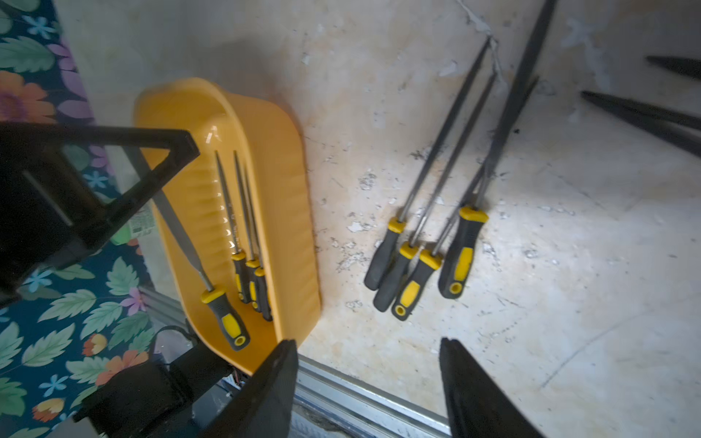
How far is the table at (569,303) from where the picture was taken (inches)?
It's about 5.9 in away.

What's the z-distance of the spot at (471,85) from the camera (inches)?
Approximately 5.7 in.

how far away is the spot at (519,72) from the camera in this shot
(Unit: inches)
Roughly 5.2 in from the viewpoint.

For this photo, is the spot at (632,264) or the spot at (224,29) closer to the camera?
The spot at (632,264).

What distance separates the spot at (188,221) from the camera (inches)?
Close to 10.5 in.

